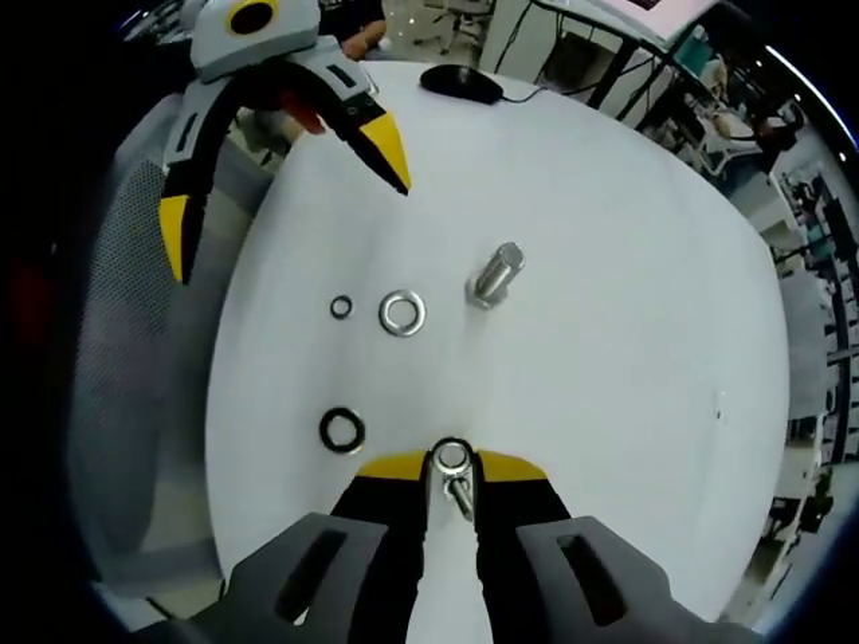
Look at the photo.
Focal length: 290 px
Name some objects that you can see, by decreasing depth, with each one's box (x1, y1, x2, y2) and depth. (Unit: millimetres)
- silver metal washer: [378, 290, 427, 337], 215 mm
- small metal bolt: [466, 241, 525, 310], 199 mm
- small metal bolt: [444, 476, 474, 522], 174 mm

